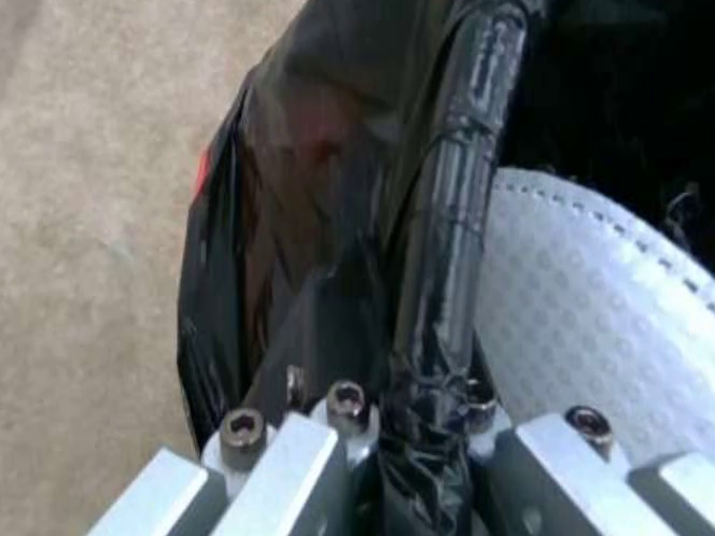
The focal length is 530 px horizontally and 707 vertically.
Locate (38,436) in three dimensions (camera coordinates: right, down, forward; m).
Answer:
(-0.278, 0.110, 0.441)

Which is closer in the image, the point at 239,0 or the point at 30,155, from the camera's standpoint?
the point at 30,155

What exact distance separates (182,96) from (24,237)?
0.228 m

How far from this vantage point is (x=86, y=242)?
52.7 centimetres

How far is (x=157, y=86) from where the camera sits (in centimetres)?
63.9

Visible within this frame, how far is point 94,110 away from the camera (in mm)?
593

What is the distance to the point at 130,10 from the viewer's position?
0.674m

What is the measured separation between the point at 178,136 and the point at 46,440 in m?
0.297

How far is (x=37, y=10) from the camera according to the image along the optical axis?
622 millimetres

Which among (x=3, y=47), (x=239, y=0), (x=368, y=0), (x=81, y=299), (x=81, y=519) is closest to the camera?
(x=368, y=0)

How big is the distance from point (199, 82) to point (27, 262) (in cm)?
27.0

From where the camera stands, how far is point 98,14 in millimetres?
654

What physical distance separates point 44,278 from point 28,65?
0.714 feet

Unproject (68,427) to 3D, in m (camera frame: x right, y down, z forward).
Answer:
(-0.256, 0.106, 0.452)

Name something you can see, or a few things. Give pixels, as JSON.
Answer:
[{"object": "white dimpled slipper", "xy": [629, 337]}]

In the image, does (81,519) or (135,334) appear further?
(135,334)

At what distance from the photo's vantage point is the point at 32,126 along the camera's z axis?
55.9cm

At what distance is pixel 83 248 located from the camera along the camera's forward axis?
52.4 centimetres
